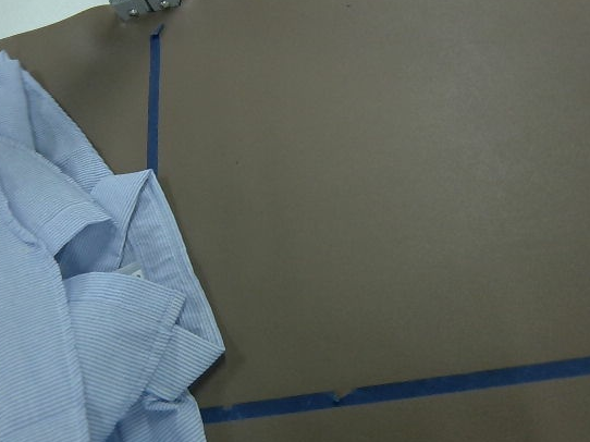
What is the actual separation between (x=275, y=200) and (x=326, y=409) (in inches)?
5.99

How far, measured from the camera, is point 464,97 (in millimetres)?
377

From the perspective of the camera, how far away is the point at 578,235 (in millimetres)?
320

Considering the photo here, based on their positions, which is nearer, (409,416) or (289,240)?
(409,416)

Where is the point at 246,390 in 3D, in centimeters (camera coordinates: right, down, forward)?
(-3.2, 11.1, 33.2)

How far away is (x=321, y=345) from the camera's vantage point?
13.07 inches

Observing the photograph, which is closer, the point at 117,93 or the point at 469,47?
the point at 469,47

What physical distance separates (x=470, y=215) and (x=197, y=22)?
310mm

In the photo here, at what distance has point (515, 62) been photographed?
0.38 m

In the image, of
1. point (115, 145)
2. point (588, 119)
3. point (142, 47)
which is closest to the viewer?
point (588, 119)

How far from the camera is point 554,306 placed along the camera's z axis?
0.31m

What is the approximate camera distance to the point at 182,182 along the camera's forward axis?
16.08 inches

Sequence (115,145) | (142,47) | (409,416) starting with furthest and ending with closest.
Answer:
1. (142,47)
2. (115,145)
3. (409,416)

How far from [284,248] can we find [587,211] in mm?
203

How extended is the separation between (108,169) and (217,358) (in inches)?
7.56

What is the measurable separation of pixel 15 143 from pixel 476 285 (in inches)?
15.32

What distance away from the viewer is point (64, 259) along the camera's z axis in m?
0.39

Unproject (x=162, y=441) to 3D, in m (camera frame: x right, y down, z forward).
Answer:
(-0.084, 0.140, 0.323)

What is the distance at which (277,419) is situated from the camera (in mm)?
321

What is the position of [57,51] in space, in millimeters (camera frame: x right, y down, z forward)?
(-239, -171, 504)

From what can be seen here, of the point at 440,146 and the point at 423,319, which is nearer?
the point at 423,319

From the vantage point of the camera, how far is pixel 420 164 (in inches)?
14.35

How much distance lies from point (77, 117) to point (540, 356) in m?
0.42
